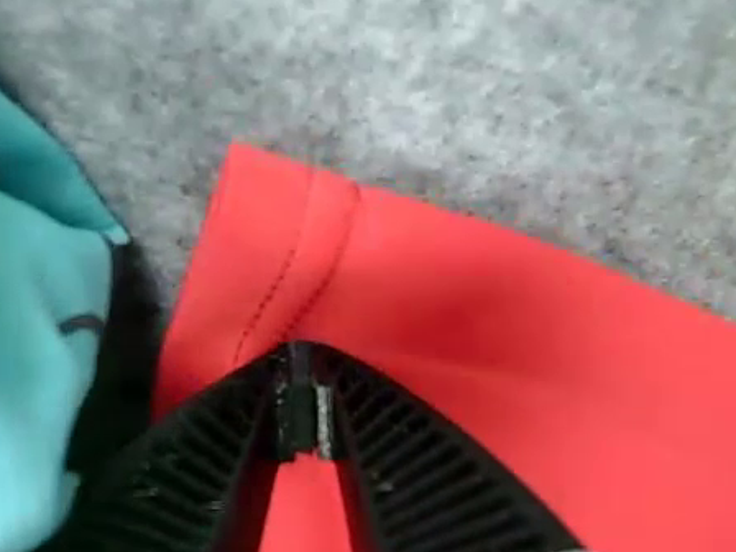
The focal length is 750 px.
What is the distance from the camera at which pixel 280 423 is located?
0.117 m

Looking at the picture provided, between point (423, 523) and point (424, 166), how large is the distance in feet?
0.165

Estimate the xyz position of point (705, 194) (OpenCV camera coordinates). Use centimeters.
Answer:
(5.1, -1.2, 11.6)

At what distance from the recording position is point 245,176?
10.9 centimetres

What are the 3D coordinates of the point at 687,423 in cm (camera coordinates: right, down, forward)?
(5.5, 2.5, 13.3)

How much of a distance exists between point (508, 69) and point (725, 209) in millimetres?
41

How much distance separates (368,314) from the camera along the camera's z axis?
0.122 meters

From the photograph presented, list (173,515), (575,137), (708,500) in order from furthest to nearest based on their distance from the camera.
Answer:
1. (708,500)
2. (575,137)
3. (173,515)

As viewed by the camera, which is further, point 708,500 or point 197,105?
point 708,500

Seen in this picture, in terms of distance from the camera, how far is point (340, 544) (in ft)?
0.462

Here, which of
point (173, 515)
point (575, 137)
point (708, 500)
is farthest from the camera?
point (708, 500)

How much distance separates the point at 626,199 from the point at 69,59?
0.276 feet

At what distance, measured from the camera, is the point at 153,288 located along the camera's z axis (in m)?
0.118

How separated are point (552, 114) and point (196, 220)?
0.182 ft

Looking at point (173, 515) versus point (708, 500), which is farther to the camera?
point (708, 500)

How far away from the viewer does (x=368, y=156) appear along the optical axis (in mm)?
110

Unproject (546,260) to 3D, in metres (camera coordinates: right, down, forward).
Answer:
(0.028, -0.003, 0.119)

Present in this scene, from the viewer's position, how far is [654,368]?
0.419 feet

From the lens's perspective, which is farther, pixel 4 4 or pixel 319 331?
pixel 319 331

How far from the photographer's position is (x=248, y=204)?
112 mm

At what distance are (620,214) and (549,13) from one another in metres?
0.033

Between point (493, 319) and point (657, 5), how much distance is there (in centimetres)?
5.2

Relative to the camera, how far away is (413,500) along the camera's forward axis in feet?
0.302
